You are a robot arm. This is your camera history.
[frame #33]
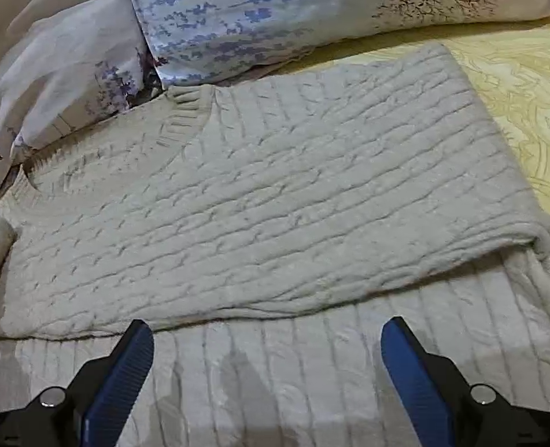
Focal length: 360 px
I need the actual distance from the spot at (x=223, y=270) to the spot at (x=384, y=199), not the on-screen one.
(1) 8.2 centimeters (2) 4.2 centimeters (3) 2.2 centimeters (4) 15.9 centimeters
(1) 8.2 centimeters
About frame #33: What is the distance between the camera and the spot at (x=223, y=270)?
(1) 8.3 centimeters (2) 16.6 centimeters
(2) 16.6 centimeters
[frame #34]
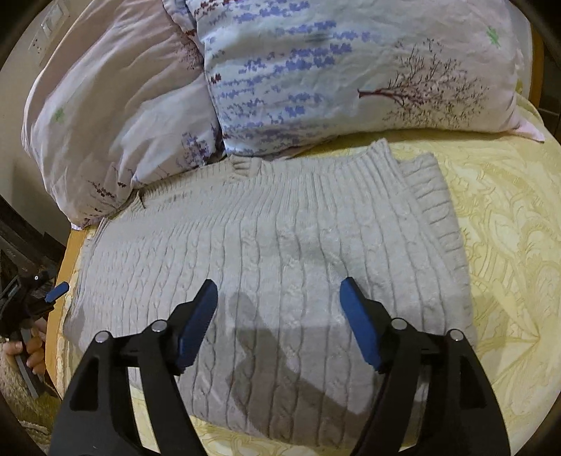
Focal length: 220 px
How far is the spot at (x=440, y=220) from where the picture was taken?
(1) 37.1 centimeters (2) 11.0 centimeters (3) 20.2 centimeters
(2) 11.0 centimeters
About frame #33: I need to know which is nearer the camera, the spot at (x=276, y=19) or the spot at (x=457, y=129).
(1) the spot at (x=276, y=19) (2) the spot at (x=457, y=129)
(2) the spot at (x=457, y=129)
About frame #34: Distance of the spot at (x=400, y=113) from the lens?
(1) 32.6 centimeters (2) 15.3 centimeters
(2) 15.3 centimeters
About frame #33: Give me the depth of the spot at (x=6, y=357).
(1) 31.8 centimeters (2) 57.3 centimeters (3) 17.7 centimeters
(3) 17.7 centimeters
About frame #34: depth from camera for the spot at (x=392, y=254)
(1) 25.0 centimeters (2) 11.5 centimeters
(2) 11.5 centimeters
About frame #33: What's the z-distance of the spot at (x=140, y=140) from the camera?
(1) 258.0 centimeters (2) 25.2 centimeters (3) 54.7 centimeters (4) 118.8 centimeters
(2) 25.2 centimeters
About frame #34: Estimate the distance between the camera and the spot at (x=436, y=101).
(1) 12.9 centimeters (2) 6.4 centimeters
(1) 12.9 centimeters
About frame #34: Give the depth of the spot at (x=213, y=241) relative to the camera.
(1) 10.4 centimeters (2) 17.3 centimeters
(2) 17.3 centimeters
